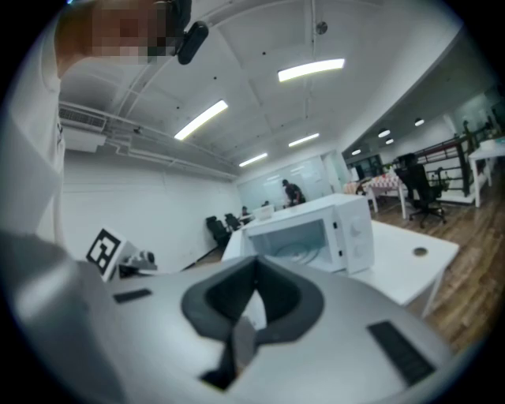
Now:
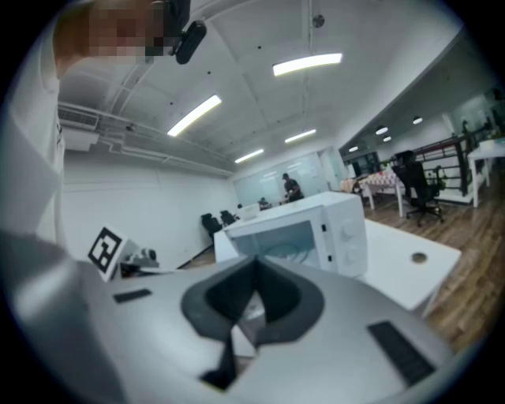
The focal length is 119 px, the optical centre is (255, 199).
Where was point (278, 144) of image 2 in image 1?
[282, 148]
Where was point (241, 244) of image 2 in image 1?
[256, 243]
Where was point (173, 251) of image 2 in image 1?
[176, 253]
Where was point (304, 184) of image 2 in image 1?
[307, 188]
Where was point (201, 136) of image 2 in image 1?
[206, 140]
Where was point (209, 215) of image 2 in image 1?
[214, 217]
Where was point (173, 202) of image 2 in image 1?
[179, 204]
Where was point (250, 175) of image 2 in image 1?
[254, 178]
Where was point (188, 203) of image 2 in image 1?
[193, 205]
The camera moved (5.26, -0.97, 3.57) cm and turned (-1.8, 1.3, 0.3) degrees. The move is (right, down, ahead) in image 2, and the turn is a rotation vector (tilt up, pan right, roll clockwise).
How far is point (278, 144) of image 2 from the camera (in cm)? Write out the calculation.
Match in image 1: (282, 148)
Lens distortion: small
Corrected for the turn = (282, 148) rotated by (1.8, -1.3, -0.3) degrees = (279, 144)
Shift in x = 279 − 278 = 1 px, too small to triangulate
Depth ≈ 546.1 cm
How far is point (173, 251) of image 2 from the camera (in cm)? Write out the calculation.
Match in image 1: (176, 253)
Lens distortion: too large to triangulate
Depth ≈ 255.9 cm
